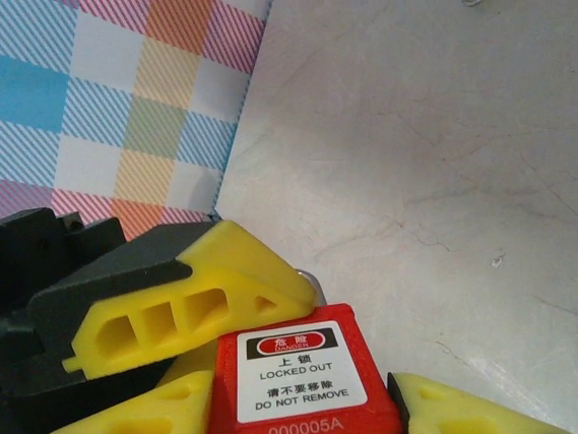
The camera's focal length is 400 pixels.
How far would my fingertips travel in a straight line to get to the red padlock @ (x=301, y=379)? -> 0.4 in
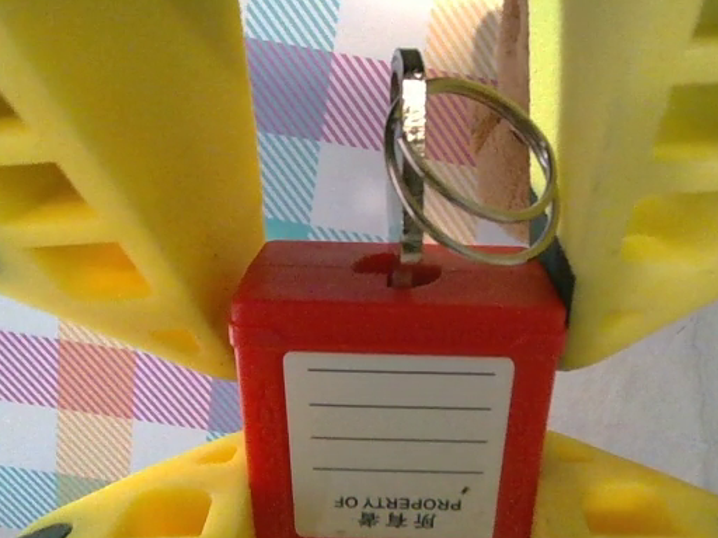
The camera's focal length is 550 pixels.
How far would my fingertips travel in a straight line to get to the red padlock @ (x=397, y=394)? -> 1.4 in
